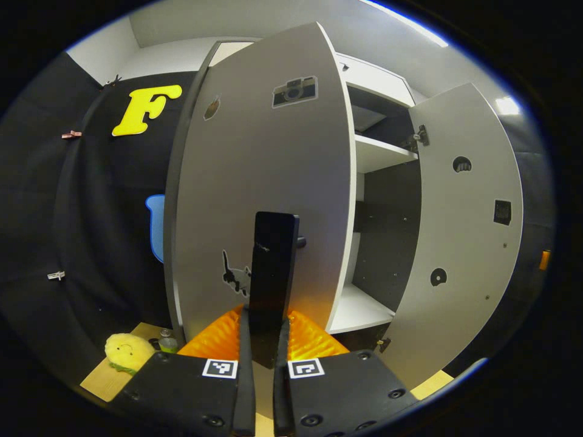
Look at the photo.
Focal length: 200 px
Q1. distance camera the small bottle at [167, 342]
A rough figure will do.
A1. about 219 mm

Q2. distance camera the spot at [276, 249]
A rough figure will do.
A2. about 118 mm

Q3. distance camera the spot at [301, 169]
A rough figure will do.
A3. about 145 mm

